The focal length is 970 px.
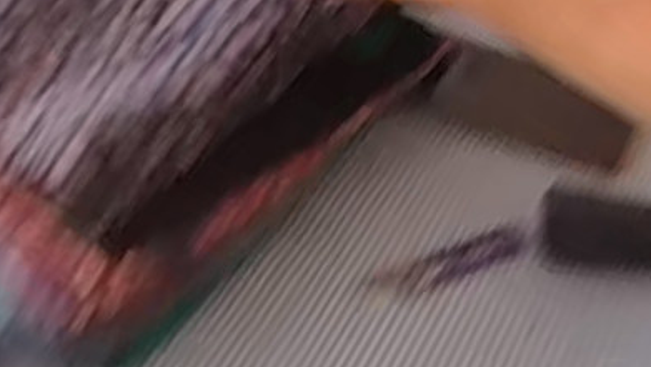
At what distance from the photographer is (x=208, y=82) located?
1.723 ft

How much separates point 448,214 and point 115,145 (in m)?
0.20

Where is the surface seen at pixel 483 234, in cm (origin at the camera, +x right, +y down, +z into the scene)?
(9.4, 3.0, 57.1)

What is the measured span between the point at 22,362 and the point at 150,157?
11.8 cm

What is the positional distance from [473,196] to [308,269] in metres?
0.11

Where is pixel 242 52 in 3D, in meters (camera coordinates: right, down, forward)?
(-0.045, -0.072, 0.536)

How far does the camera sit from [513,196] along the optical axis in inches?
22.98

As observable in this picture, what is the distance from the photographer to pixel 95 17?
1.860 ft

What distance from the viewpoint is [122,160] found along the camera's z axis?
1.601ft

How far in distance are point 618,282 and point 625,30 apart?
0.597 ft

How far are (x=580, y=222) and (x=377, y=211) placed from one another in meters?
0.12

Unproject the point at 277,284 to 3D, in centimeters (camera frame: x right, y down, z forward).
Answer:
(-2.6, 5.6, 55.7)

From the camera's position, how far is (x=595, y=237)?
54.3 cm

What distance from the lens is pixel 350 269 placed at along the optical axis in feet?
1.87

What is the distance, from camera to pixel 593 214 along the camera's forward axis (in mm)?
549

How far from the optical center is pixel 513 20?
440 mm

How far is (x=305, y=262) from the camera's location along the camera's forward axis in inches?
22.22

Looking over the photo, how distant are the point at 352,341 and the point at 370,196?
89 millimetres
